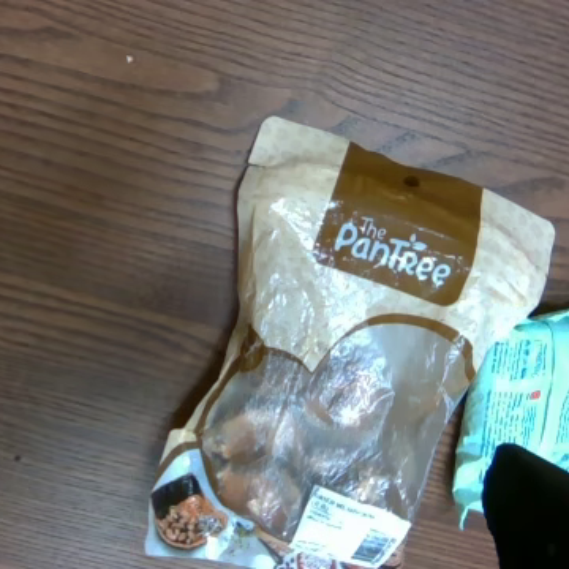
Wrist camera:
Question: What is the projected distance from the fingertips to the white label near 351,531 along the approach direction?
Answer: ~3.9 inches

Question: whats the distance gripper tips -> the tan-and-brown snack pouch
Answer: ~6.4 inches

Question: What is the forward (approach-axis) distance from the jaw tips to the teal packet near 544,389?
Answer: ~5.3 inches

Question: Sideways distance, fingertips to the teal packet near 544,389?
Answer: right 6.1 inches

Question: quick one: wrist camera frame, up or down for the fingers to point at the white label near 351,531
Answer: down

Question: Should you shift left or right to be lined up with the white label near 351,531?
Answer: right

